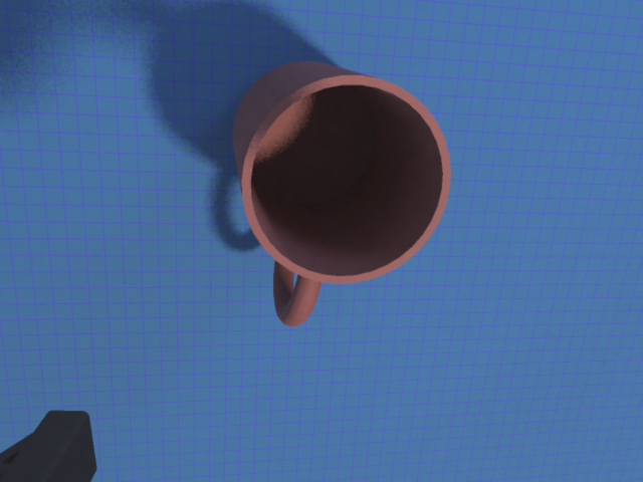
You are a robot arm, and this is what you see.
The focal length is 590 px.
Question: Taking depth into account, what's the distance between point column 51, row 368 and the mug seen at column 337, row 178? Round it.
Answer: Between point column 51, row 368 and the mug seen at column 337, row 178, the distance is 0.18m.

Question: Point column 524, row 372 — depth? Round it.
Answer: From the viewpoint of this photo, point column 524, row 372 is 0.37m away.

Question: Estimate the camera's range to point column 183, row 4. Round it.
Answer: From where the picture was taken, point column 183, row 4 is about 0.27m away.

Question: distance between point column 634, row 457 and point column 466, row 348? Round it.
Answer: The 3D distance between point column 634, row 457 and point column 466, row 348 comes to 0.16m.

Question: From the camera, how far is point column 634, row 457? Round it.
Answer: The distance from the camera to point column 634, row 457 is 0.41m.

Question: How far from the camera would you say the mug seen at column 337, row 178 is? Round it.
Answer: Measured from the camera, the mug seen at column 337, row 178 is 0.31m away.

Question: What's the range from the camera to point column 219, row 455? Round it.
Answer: The depth at point column 219, row 455 is 0.35m.

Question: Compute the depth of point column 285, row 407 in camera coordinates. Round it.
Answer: The image puts point column 285, row 407 at a depth of 0.35m.

